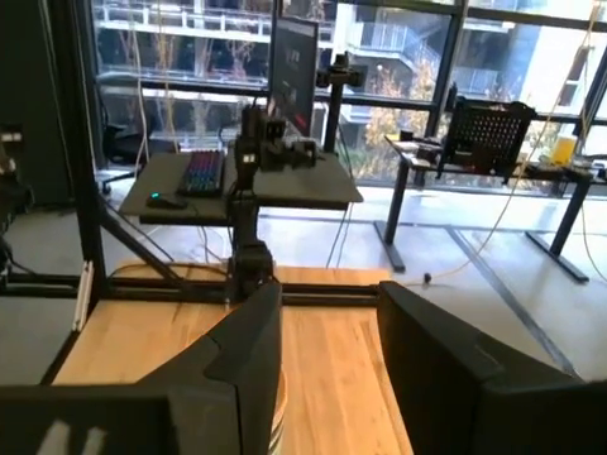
Q1. Which of pixel 162,25 and pixel 544,422 is at the front, depth-wise?
A1. pixel 544,422

Q2. Tell me the distance from the camera to pixel 564,54. In m, please.
A2. 4.04

Q3. From the camera, how far is pixel 600,62 in m?
A3. 4.13

Q4. Give me the depth of pixel 139,147. In m, please.
A4. 3.47

Q5. Estimate the distance between the camera and pixel 201,116. In m, please.
A5. 3.61

